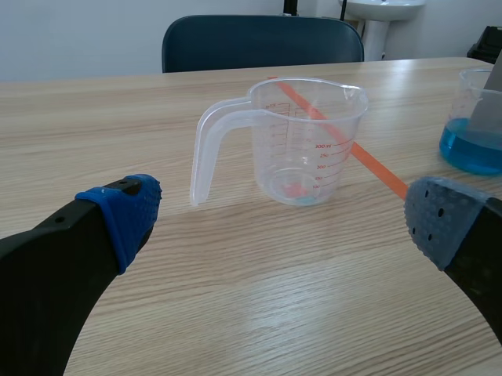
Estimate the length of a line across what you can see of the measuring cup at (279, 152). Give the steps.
Actual size ~ 10.8 cm
Opposite edges: (279, 78), (279, 201)
Size in the image = 201 - 78 = 123 px
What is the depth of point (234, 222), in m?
0.254
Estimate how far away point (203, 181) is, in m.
0.252
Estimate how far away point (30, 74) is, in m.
0.950
